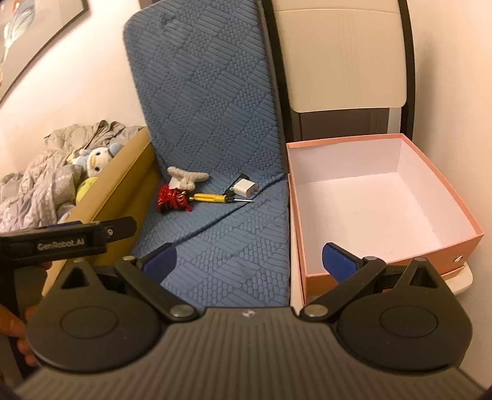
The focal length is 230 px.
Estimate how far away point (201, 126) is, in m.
0.54
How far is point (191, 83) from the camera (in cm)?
47.5
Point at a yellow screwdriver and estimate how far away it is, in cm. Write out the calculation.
Location: (205, 198)
Edge pixels: (191, 196), (250, 201)
Apparent size = sqrt((250 - 191)^2 + (201 - 196)^2) = 59 px
Physical size: about 14.9 cm
Distance from the camera = focal length * physical size / apparent size = 230 * 14.9 / 59 = 58.1 cm
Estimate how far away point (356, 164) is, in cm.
50.1
